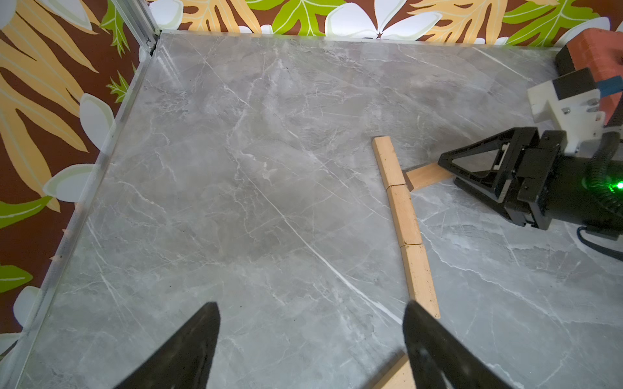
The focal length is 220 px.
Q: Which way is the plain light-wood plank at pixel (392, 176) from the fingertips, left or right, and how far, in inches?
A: Estimate: 4.5 inches to the right.
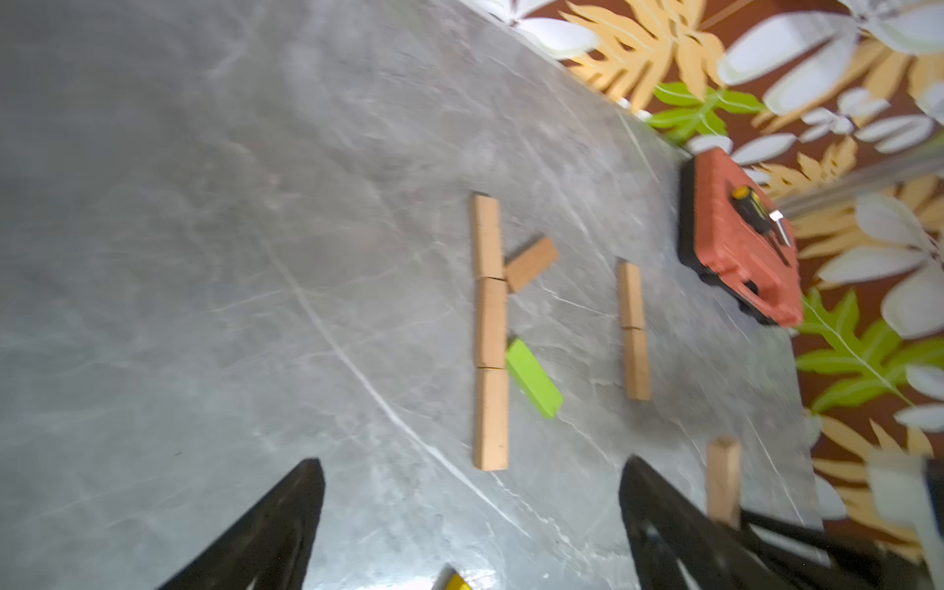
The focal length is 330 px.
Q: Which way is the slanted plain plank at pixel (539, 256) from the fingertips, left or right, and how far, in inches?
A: Estimate: 2.8 inches to the right.
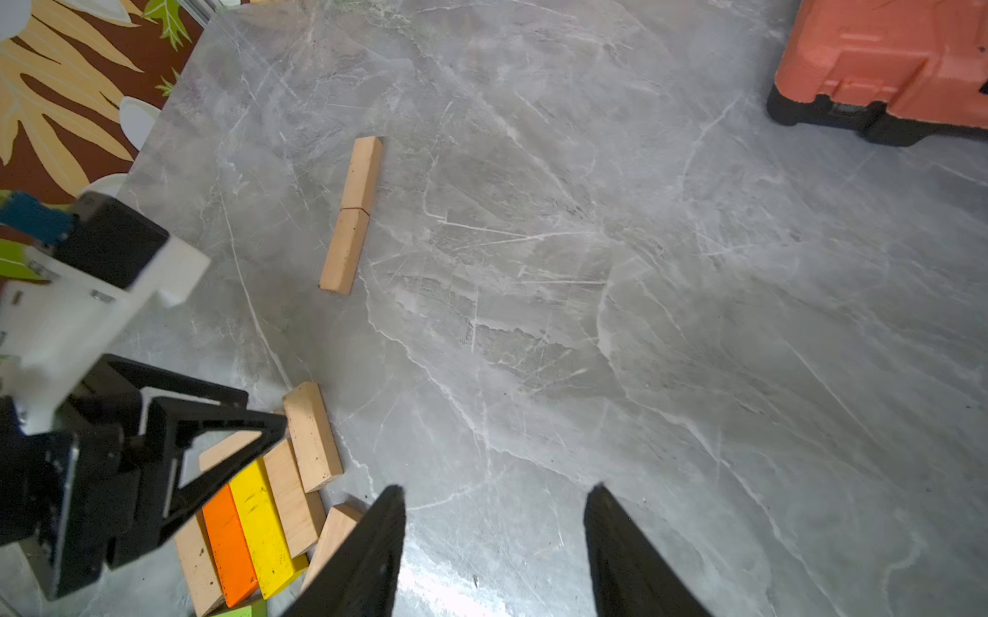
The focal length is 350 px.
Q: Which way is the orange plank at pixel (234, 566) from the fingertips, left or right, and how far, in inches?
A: Estimate: 7.5 inches to the left.
